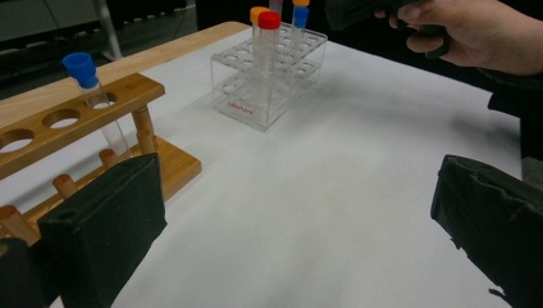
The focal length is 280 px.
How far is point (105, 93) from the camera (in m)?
0.209
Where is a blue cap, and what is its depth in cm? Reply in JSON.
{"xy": [78, 62], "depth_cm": 18.3}
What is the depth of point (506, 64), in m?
0.282
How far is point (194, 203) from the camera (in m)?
0.253
